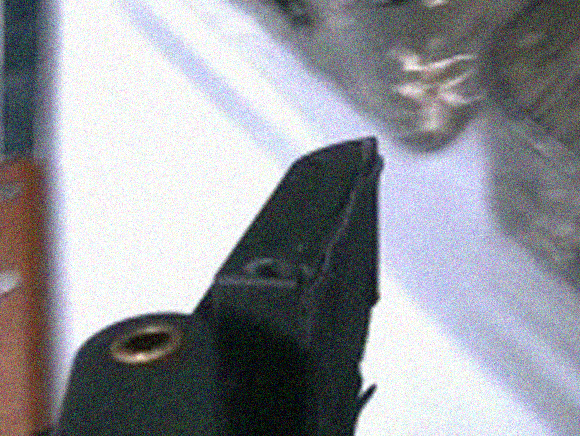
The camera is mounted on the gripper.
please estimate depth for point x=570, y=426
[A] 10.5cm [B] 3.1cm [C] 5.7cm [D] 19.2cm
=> [D]
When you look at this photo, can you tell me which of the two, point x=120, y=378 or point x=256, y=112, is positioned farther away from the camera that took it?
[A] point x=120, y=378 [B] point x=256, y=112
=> [B]
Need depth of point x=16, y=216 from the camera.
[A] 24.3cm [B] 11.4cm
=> [A]
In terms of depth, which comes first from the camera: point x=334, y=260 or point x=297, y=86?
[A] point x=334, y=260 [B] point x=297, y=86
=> [A]
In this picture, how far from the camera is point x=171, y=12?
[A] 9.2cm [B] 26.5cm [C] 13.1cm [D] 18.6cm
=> [B]
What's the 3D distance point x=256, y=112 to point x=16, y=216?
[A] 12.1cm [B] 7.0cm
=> [B]
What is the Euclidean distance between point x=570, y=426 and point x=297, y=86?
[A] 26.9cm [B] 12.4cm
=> [B]
